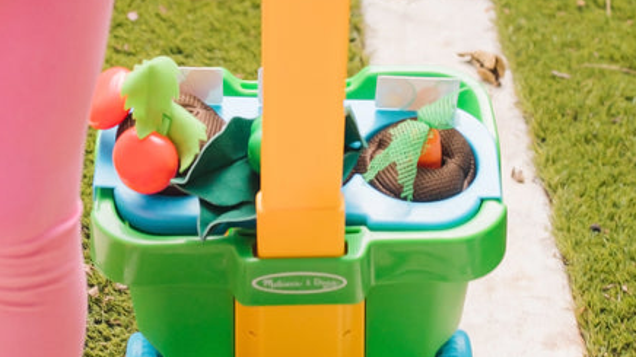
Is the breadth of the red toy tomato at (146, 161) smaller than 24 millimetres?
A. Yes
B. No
B. No
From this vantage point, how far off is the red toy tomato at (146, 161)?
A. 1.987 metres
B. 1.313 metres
B. 1.313 metres
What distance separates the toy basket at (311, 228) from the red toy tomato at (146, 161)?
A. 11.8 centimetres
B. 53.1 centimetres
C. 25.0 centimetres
A. 11.8 centimetres
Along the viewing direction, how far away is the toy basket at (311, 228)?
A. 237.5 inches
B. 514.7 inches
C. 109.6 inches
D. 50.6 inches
D. 50.6 inches
